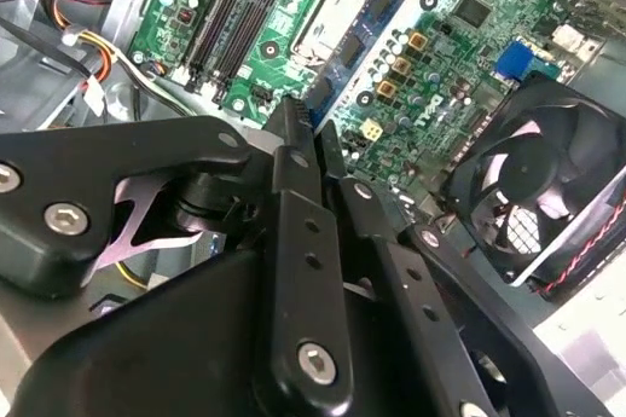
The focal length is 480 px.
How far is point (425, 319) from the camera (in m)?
0.084
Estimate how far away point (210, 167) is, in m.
0.109
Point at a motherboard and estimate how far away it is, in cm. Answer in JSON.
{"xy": [259, 6], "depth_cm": 29.5}
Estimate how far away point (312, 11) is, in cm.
30.0
